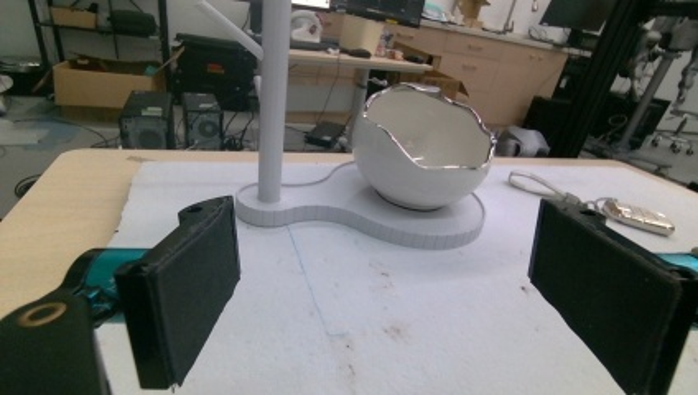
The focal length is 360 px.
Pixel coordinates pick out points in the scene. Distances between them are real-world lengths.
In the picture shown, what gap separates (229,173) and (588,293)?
14.25 inches

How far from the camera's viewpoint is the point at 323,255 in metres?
0.29

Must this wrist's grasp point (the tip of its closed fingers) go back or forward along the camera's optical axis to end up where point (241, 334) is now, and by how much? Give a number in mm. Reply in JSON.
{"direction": "forward", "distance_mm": 94}

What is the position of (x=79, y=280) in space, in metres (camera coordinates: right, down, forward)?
(-0.052, 0.016, 0.068)

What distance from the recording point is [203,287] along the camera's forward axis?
0.250 feet

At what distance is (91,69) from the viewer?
213.7cm

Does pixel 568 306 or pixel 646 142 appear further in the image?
pixel 646 142

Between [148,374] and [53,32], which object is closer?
[148,374]

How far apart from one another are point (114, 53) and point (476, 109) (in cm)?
291.9

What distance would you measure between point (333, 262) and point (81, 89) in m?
2.37

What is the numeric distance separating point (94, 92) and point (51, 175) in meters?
2.08

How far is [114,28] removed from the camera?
230.7 cm

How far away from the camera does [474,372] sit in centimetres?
20.9

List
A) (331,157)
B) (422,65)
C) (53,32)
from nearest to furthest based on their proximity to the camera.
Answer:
(331,157)
(422,65)
(53,32)

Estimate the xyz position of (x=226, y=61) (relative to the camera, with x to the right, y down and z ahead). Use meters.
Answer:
(-0.885, -0.975, 2.565)

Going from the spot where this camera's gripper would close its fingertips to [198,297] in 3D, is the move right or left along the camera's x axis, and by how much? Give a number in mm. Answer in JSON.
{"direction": "left", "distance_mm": 41}

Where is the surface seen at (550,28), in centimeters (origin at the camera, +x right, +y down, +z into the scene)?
(199.0, -166.2, 350.0)

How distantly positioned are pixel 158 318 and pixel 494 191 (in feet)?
1.49

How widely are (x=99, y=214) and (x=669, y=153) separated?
4809 millimetres

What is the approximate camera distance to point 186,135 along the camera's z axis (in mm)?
1588

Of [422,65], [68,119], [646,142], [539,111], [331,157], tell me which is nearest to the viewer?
[331,157]

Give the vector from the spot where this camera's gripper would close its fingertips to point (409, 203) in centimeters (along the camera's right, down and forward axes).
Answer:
(4.6, -0.2, 21.7)

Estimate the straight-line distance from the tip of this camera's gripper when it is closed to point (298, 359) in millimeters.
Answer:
125

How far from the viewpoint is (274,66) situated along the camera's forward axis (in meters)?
0.27

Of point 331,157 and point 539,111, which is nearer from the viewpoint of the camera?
point 331,157

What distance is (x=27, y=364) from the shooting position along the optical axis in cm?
4.7

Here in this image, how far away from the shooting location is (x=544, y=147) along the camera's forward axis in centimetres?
237.3
